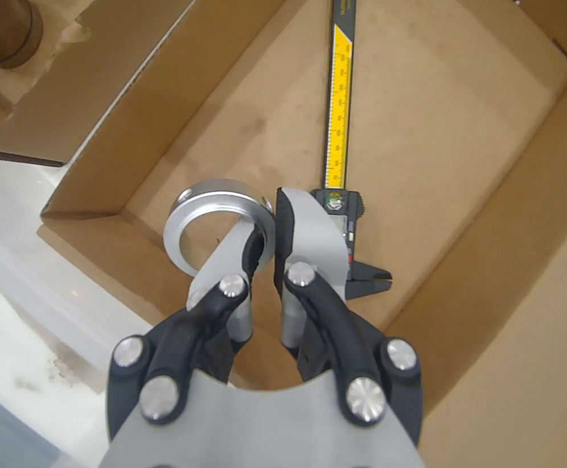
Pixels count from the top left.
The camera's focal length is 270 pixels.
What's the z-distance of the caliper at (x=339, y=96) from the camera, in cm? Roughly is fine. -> 18cm
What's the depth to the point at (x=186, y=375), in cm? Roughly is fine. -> 6cm
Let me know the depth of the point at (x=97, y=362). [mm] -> 92mm
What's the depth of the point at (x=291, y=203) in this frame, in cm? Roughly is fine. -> 9cm
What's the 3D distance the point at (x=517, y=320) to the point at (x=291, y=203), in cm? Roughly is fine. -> 14cm
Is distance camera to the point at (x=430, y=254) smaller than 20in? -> yes
